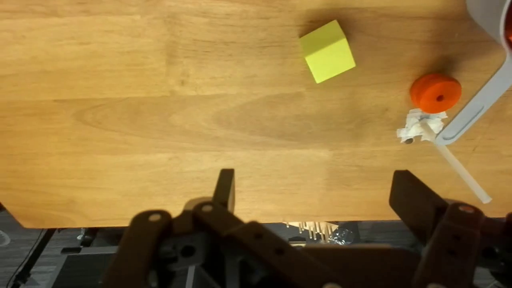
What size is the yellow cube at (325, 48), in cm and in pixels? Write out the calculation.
True span ≈ 4.0 cm
Opposite edges: (317, 29), (337, 74)
Apparent span = √((337 - 317)² + (74 - 29)²) = 49 px
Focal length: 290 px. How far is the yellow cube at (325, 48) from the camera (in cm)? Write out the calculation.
Depth = focal length · true span / apparent span = 290 · 4.0 / 49 = 23.7 cm
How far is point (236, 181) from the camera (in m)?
0.37
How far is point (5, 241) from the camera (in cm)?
152.3
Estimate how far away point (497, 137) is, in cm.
32.6
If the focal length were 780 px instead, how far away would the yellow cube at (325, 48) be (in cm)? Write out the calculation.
Depth = focal length · true span / apparent span = 780 · 4.0 / 49 = 63.7 cm
